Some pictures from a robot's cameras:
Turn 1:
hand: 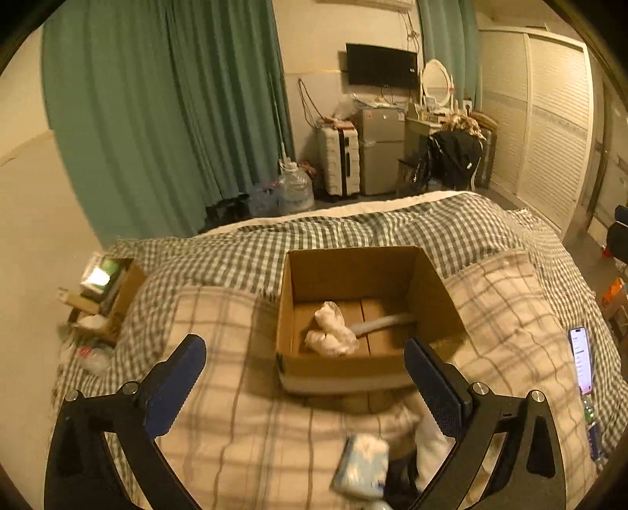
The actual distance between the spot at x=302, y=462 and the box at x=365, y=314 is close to 25.9cm.
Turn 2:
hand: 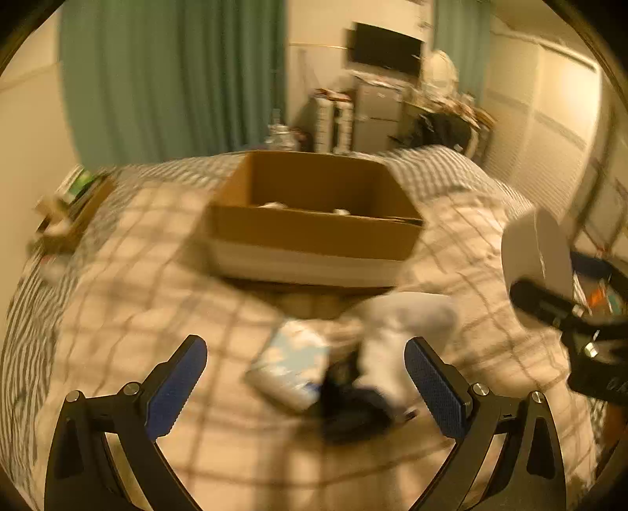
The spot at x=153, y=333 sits 17.0cm from the camera.
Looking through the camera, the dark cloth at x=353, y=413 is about 14.4cm away.
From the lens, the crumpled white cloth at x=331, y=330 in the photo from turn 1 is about 32.8cm away.
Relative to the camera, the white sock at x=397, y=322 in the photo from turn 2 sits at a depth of 16.7cm.
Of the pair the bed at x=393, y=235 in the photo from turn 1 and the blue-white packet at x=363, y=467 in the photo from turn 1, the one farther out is the bed.
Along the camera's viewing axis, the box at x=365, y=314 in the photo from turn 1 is 39.3cm out.
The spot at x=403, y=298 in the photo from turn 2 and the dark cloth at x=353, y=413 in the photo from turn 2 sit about 9.8cm from each other.
